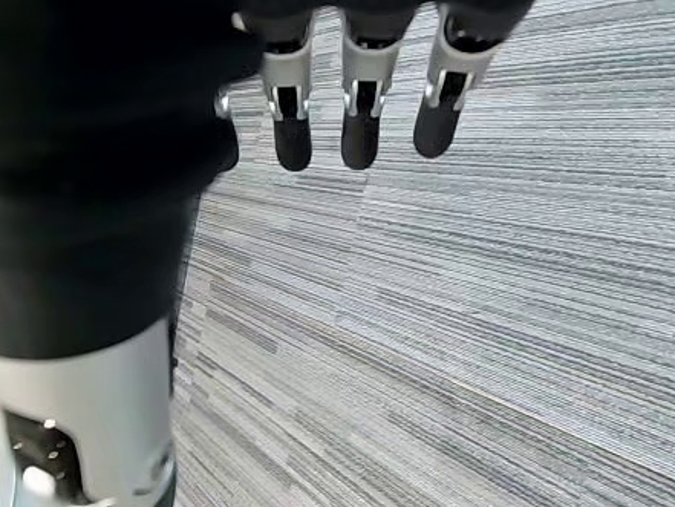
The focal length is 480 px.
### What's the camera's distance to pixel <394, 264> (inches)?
32.5 inches

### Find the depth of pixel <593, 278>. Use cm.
63.4 centimeters

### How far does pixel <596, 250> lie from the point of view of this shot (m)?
0.635 meters

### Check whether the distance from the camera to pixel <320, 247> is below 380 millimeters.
No

